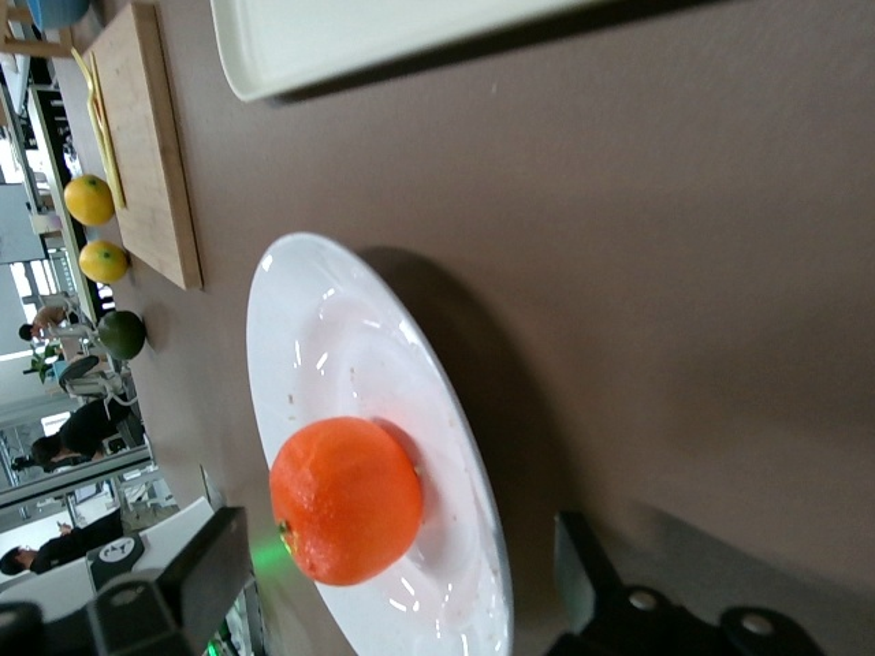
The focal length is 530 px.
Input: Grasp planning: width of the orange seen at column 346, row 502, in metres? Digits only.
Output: 0.061
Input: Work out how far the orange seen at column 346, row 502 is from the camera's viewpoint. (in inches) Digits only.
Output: 8.3
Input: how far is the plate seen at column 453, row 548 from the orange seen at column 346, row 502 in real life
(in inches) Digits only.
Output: 2.0
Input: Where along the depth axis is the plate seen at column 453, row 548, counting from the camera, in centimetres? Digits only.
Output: 22.3
